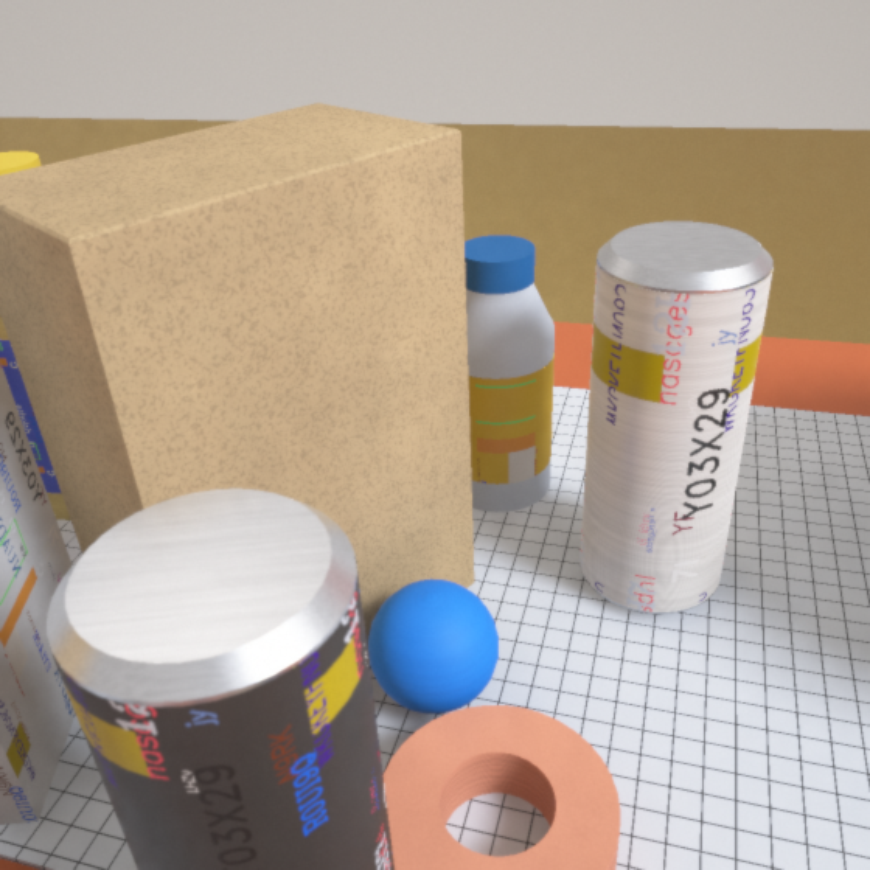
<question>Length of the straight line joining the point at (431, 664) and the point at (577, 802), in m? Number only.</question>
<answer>0.057</answer>
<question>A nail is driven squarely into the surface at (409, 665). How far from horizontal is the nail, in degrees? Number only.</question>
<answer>27</answer>
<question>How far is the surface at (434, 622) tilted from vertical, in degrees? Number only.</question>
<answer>65</answer>
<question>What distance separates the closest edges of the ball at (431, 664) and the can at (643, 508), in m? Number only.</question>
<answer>0.052</answer>
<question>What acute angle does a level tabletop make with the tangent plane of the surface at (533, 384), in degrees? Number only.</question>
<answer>90</answer>
